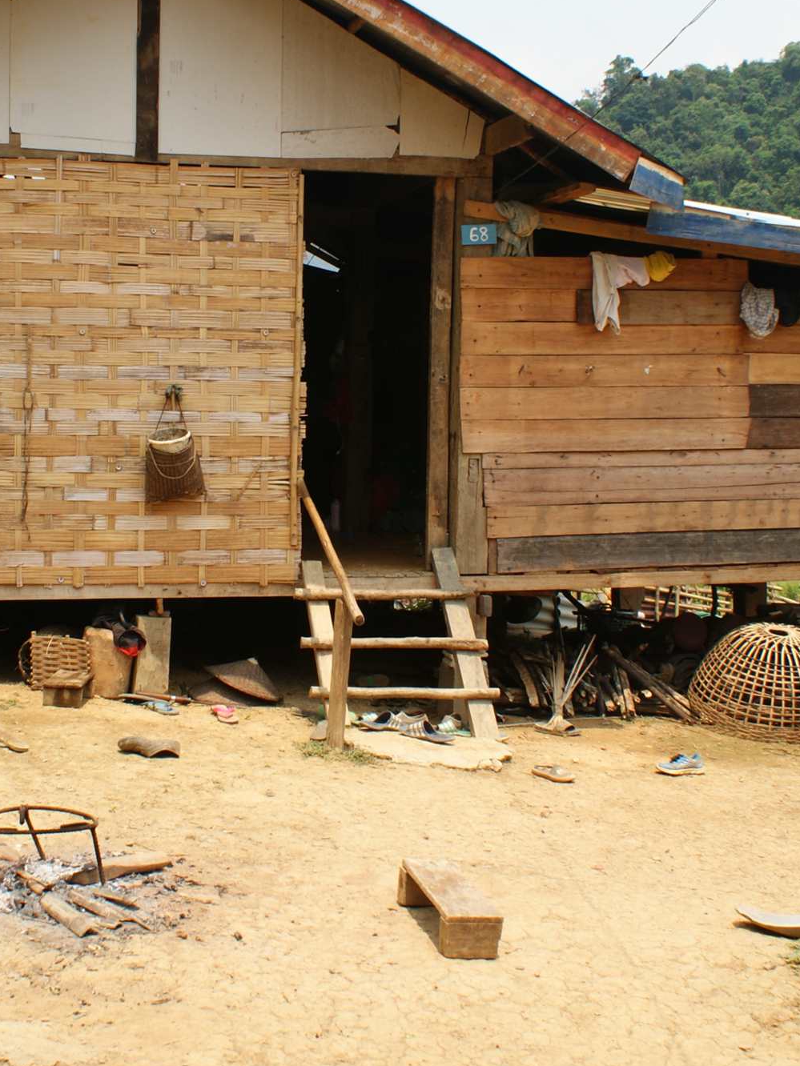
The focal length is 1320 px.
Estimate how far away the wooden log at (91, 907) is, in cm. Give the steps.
Edges: (67, 887), (123, 922)
Real size: about 26.8 cm
Apparent size = sqrt((123 - 67)^2 + (922 - 887)^2) = 66 px
Distance from the camera = focal length * real size / apparent size = 1320 * 26.8 / 66 = 536.0 cm
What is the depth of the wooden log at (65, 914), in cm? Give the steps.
Edges: (40, 894), (94, 934)
Real size: about 26.2 cm
Apparent size = sqrt((94 - 40)^2 + (934 - 894)^2) = 67 px
Distance from the camera = focal length * real size / apparent size = 1320 * 26.2 / 67 = 516.2 cm
